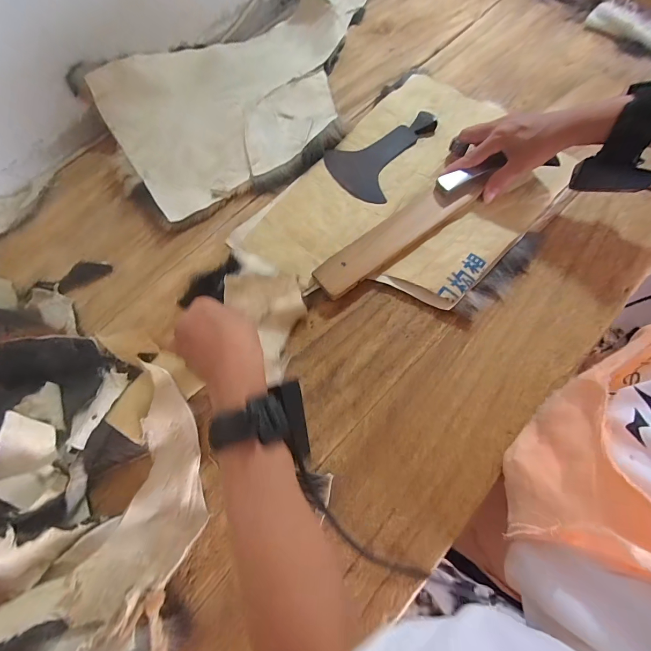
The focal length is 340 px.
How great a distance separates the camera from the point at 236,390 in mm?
242

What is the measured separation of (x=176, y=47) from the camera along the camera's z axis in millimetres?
525

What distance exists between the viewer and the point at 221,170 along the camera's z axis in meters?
0.48

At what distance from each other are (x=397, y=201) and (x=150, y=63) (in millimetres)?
430

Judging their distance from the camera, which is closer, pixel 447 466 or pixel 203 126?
pixel 447 466

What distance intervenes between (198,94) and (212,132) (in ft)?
0.22

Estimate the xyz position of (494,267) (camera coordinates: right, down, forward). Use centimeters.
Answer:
(19.3, -6.6, 38.8)

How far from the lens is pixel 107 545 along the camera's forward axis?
0.990 ft

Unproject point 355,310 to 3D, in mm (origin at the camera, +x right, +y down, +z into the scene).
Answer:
(35, -17, 393)

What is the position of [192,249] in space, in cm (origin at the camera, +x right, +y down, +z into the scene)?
(-17.7, -10.1, 45.0)

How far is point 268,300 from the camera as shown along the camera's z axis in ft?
1.25

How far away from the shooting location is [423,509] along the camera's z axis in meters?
0.32

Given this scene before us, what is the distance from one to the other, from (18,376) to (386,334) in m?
0.40

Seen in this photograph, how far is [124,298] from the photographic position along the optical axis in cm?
42.5

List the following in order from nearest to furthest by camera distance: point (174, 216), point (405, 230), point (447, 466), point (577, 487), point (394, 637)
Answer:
1. point (394, 637)
2. point (577, 487)
3. point (447, 466)
4. point (405, 230)
5. point (174, 216)

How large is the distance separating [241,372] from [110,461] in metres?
0.20

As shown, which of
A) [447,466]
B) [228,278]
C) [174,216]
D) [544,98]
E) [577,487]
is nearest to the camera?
[577,487]

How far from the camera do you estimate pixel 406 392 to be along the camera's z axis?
1.157 feet

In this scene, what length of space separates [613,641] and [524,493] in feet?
0.36

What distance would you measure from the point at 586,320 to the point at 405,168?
0.932 ft

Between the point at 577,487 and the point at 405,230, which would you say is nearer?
the point at 577,487

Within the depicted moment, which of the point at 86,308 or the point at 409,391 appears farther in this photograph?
the point at 86,308

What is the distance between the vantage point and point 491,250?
39.3cm
